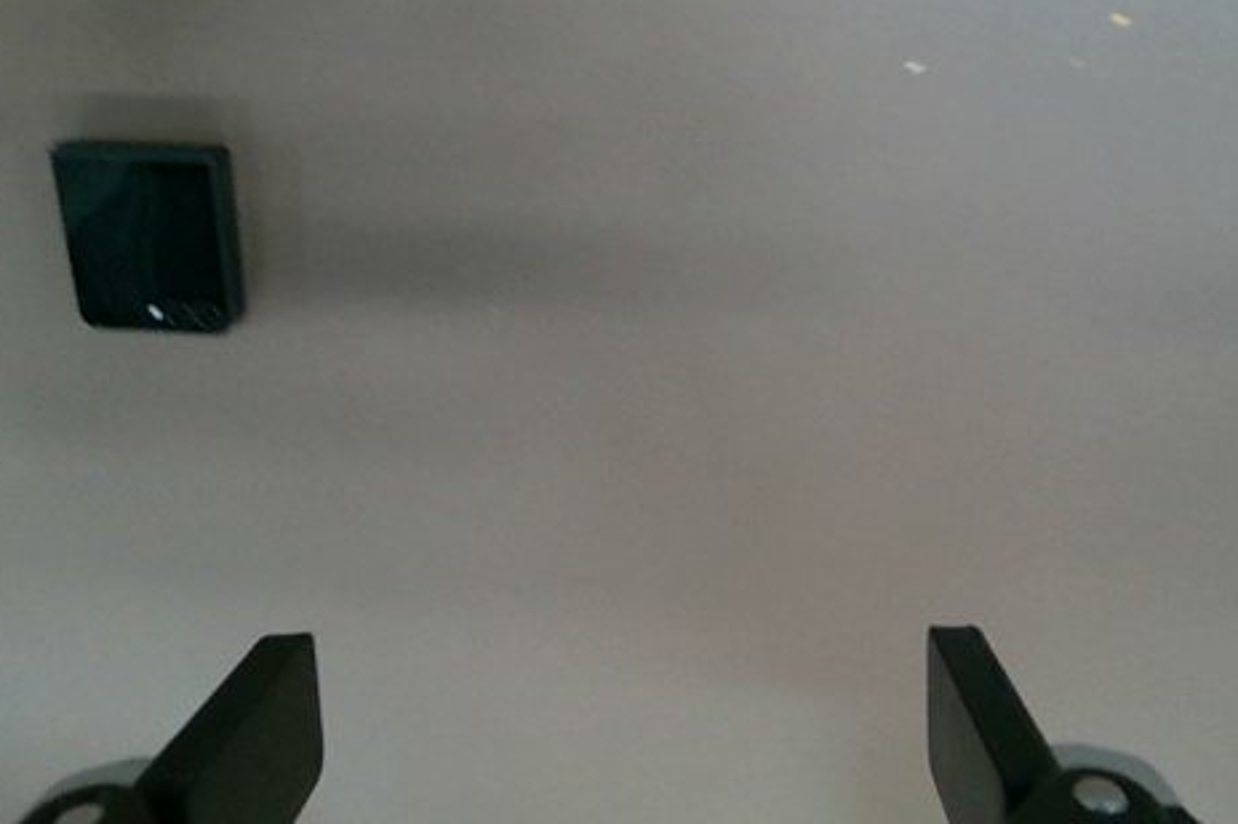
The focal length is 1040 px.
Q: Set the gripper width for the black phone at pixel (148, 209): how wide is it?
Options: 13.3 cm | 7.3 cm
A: 7.3 cm
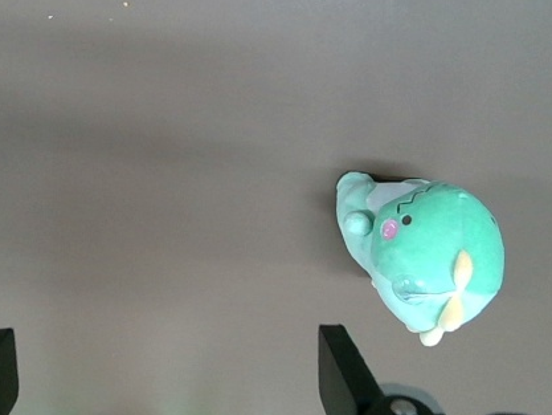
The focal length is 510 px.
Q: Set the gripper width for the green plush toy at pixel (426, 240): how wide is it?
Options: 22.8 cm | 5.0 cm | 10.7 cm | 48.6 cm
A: 10.7 cm
